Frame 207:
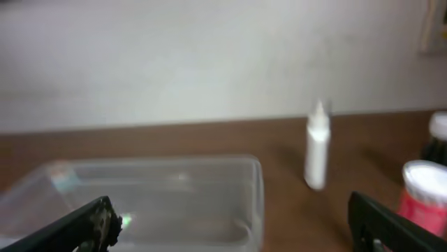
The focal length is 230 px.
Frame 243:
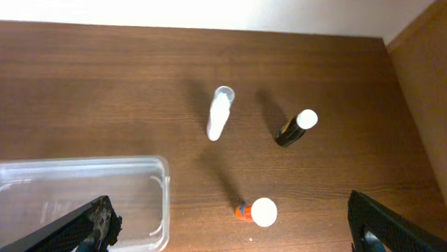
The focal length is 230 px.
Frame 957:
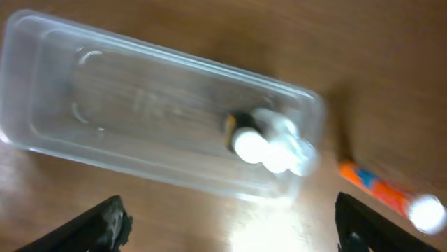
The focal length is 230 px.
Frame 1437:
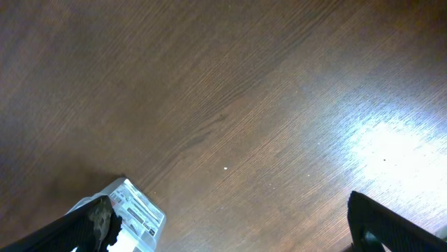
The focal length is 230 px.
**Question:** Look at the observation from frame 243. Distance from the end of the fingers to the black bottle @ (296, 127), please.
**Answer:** 0.336 metres

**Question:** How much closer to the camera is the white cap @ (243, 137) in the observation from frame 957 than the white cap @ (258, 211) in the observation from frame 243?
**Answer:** 0.076 metres

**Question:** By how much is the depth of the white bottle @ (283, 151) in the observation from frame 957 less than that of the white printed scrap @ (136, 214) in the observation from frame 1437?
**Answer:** 0.125 metres

